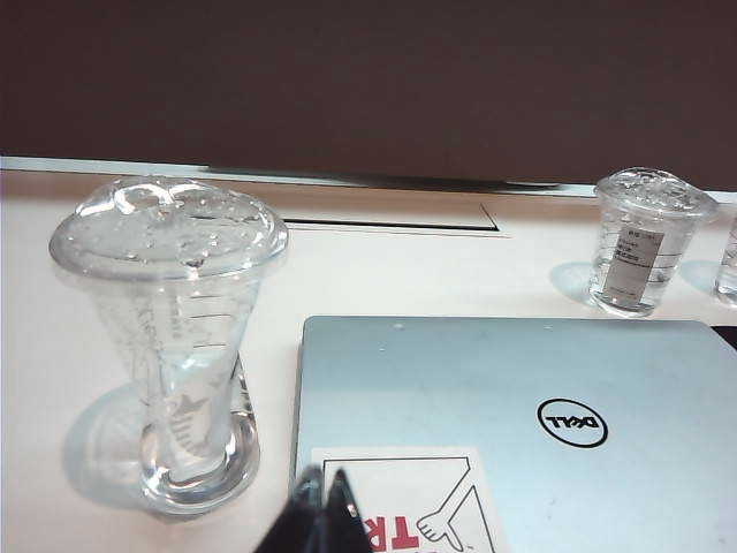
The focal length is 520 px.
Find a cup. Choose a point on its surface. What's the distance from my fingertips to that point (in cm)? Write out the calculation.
Where the fingertips would meet: pixel (327, 487), depth ≈ 9.5 cm
Cup: pixel (653, 210), depth ≈ 41.3 cm
Ahead = object depth − fingertip depth = 41.3 − 9.5 = 31.8 cm
Right of the fingertips ≈ 22.6 cm
Down from the fingertips ≈ -9.1 cm
Straight-line distance = √(ahead² + right² + down²) = √(31.8² + 22.6² + (-9.1)²) = 40.1 cm
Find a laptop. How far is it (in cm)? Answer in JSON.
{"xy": [600, 423], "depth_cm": 31.6}
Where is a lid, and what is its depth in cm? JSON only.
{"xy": [142, 227], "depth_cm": 20.9}
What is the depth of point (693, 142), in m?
0.73
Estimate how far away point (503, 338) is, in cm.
38.8
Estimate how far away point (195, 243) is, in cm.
20.8
